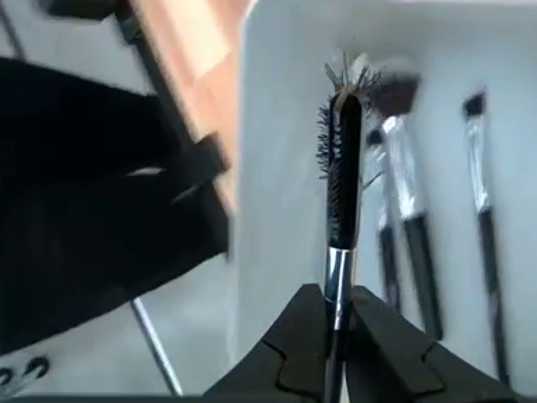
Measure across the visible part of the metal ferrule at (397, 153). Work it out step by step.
Physical span ≈ 4.9 cm
Edge pixels: (390, 117), (410, 217)
Span in pixels = √((410 − 390)² + (217 − 117)²) = 102 px
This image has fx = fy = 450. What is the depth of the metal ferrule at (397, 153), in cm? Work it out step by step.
Depth = focal length × physical span ÷ span in pixels = 450 × 4.9 ÷ 102 = 21.6 cm
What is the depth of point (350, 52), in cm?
21.1
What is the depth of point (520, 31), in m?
0.18
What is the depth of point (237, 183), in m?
0.18
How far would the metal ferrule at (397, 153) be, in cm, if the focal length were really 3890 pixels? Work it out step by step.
Depth = focal length × physical span ÷ span in pixels = 3890 × 4.9 ÷ 102 = 186.9 cm
